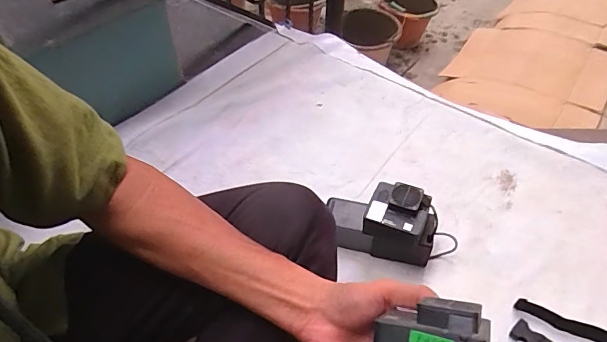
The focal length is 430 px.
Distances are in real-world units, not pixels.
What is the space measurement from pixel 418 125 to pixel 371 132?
0.312ft

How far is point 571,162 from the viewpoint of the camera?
75.6 cm

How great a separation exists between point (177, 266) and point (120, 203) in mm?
75

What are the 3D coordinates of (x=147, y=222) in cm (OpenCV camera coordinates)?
(-13.8, 4.5, 38.1)

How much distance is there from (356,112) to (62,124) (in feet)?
1.930

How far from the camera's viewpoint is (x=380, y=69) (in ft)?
3.118

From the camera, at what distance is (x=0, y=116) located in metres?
0.271

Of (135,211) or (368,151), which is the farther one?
(368,151)

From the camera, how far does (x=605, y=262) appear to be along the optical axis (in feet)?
2.049

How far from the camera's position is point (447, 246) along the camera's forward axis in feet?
2.003

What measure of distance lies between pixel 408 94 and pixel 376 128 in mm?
127

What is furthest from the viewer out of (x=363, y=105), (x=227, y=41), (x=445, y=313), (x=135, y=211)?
(x=227, y=41)

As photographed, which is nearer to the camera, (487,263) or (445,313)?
(445,313)

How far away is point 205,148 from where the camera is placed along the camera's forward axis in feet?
2.447

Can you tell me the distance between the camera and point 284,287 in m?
0.376

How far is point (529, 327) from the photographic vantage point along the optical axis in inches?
21.57

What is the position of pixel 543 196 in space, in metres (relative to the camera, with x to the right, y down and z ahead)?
(0.402, 0.042, 0.707)

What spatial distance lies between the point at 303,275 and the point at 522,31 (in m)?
1.997

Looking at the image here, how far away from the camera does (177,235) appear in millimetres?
382

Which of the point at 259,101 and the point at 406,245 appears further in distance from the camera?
the point at 259,101

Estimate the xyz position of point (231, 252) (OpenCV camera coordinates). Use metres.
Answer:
(-0.065, 0.073, 0.385)

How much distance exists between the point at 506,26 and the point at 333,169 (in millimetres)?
1758

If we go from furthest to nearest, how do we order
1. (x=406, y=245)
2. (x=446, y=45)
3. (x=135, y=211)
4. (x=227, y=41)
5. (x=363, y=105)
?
1. (x=446, y=45)
2. (x=227, y=41)
3. (x=363, y=105)
4. (x=406, y=245)
5. (x=135, y=211)
